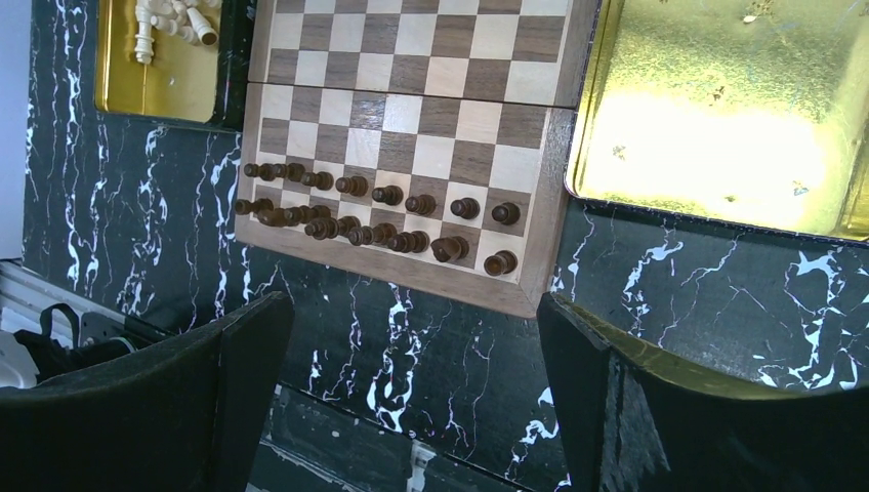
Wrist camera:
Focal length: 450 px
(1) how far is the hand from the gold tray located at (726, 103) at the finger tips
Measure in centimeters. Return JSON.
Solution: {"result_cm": 24.9}
